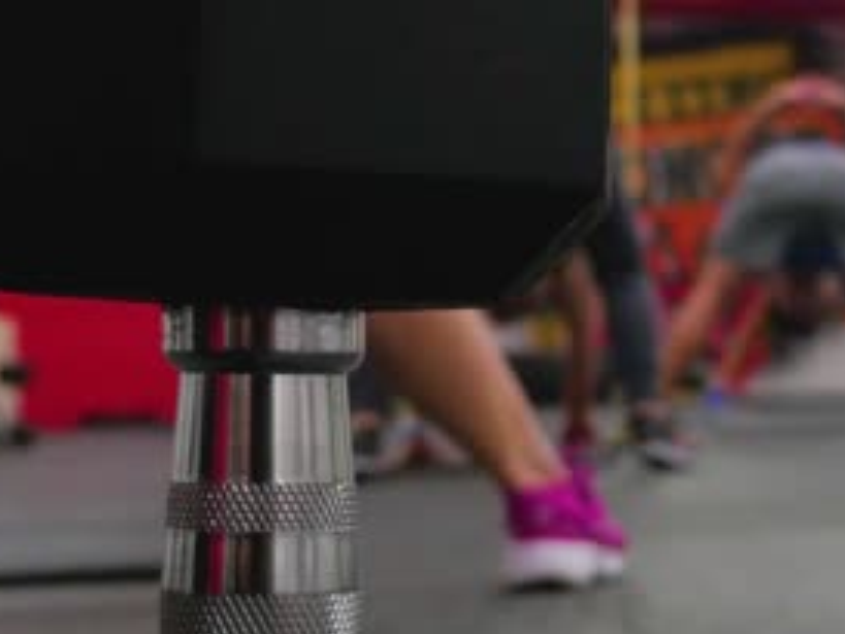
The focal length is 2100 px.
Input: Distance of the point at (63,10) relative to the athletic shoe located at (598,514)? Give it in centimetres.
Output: 120.9 centimetres
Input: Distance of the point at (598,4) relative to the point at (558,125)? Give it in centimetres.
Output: 7.8 centimetres
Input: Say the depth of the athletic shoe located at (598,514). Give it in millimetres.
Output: 2326 millimetres
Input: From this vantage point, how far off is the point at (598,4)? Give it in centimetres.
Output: 126.2 centimetres
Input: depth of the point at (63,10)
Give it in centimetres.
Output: 121.7 centimetres
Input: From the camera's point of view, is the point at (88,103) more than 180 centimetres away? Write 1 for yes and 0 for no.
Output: 0
